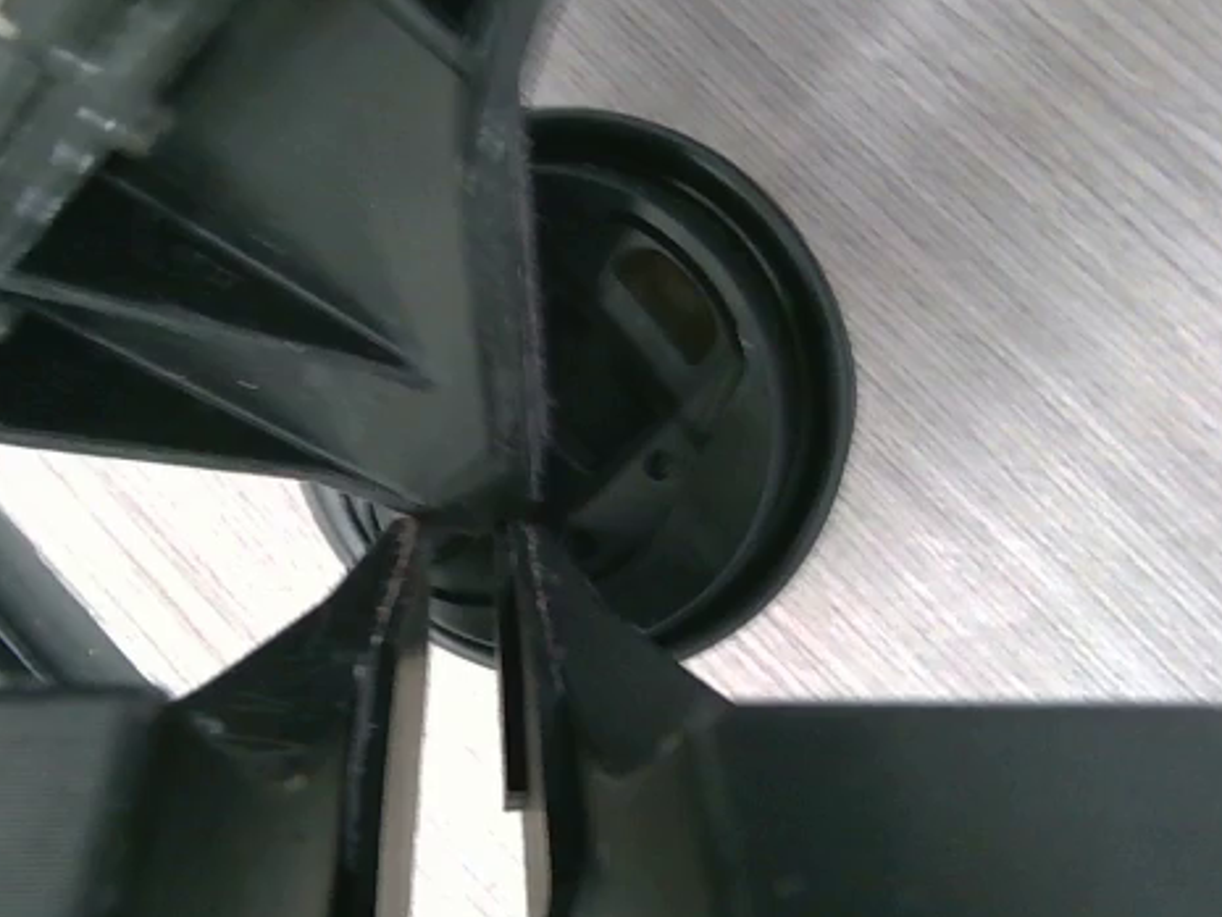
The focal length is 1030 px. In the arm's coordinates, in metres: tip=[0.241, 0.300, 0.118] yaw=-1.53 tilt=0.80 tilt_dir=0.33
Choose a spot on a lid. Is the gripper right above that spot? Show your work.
Lid: at (695, 390)
Going straight down, the gripper lands at: (468, 551)
Offset right in the picture ~ 0.031 m
Offset up in the picture ~ 0.024 m
Picture right, in the arm's axes = (cos(yaw), sin(yaw)) = (cos(-1.53), sin(-1.53)) = (0.041, -0.999)
Picture up, in the arm's axes = (-sin(yaw), cos(yaw)) = (0.999, 0.041)
Move = offset right * picture right + offset up * picture up = 0.031 * (0.041, -0.999) + 0.024 * (0.999, 0.041) = (0.025, -0.030) m
Goal = tip + move = (0.241, 0.300) + (0.025, -0.030) = (0.266, 0.270) m
Distance to move = sqrt(0.025**2 + (-0.030)**2) = 0.039 m
Lined up (within 0.02 m)? 0.039 >= 0.02, so no
